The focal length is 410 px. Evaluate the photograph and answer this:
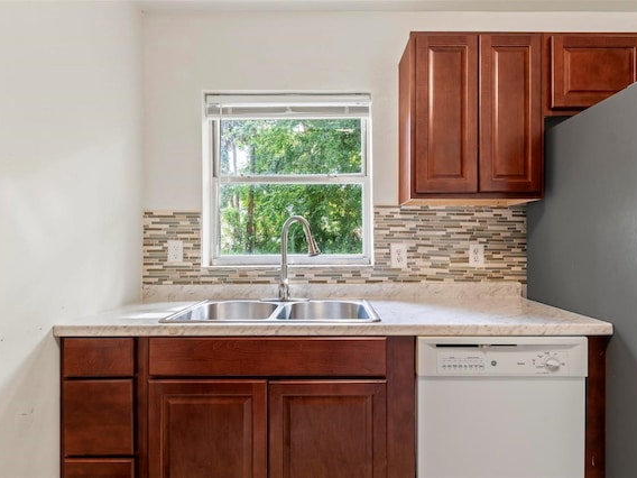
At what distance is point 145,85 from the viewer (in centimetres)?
210

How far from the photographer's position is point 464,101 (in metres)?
1.72

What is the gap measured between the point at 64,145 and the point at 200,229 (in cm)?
76

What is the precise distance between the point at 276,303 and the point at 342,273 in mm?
370

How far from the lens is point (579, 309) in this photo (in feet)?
5.09

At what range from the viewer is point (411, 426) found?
4.63 feet

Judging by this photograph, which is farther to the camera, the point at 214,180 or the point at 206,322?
the point at 214,180

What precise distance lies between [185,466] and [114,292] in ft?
2.64

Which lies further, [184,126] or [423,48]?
[184,126]

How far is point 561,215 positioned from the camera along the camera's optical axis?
5.48 ft

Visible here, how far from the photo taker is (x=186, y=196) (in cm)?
211

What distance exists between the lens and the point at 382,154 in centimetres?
208

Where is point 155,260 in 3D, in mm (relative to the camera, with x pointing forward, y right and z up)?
(2113, -829, -111)

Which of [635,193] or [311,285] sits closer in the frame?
[635,193]

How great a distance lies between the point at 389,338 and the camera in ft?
4.67

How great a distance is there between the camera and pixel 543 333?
1386 millimetres

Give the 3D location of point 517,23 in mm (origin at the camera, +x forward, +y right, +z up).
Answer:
(2060, 1009, 1093)

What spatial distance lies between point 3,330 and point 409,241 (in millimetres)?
1637

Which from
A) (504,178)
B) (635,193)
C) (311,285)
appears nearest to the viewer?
(635,193)

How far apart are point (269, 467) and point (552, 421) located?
98cm

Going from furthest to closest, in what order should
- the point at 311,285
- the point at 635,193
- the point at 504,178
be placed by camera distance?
the point at 311,285, the point at 504,178, the point at 635,193

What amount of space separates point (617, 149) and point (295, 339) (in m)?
1.25

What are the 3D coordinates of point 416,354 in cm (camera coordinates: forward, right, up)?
(141, 34, -40)
